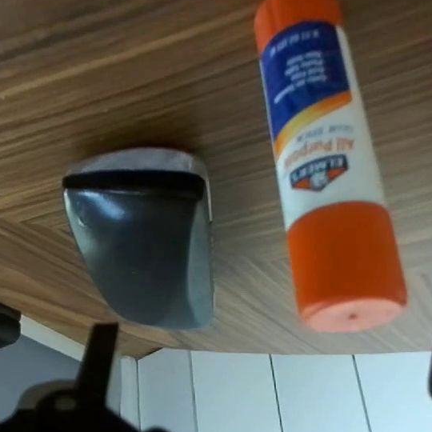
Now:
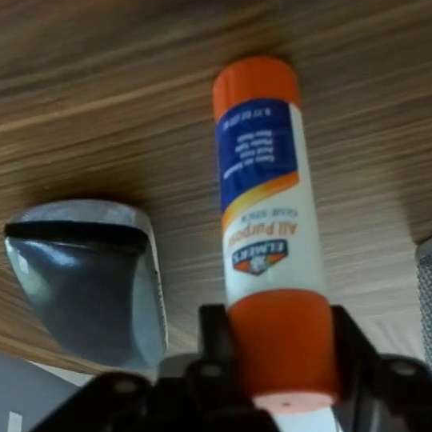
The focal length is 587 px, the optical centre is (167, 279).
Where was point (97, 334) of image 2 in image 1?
[147, 291]
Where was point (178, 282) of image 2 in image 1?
[227, 237]
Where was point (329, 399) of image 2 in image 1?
moved
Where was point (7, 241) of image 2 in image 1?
[65, 193]
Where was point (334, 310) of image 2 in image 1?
moved
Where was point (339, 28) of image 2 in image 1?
out of view
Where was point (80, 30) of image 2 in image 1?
out of view
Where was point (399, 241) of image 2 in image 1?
out of view
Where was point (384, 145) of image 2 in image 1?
out of view
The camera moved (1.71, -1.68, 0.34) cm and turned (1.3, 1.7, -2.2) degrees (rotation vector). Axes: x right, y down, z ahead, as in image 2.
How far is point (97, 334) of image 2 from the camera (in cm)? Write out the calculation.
Same point in image 1: (147, 291)
Lens distortion: small
With the camera's turn undone = (147, 291) rotated by (-1.3, -1.7, 2.2) degrees = (129, 303)
Parallax in x = 129 − 97 = 32 px
Pixels from centre = 129 − 167 = -38 px
Depth = (focal length × move right − pixels from centre × move ahead) ÷ parallax = (587 × 1.71 − (-38) × 0.34) ÷ 32 = (1003.77 − (-12.92)) ÷ 32 = 1016.69 ÷ 32 = 31.8 cm
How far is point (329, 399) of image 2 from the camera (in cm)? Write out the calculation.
Same point in image 1: it moved, so can't triangulate
Depth ≈ 14.4 cm
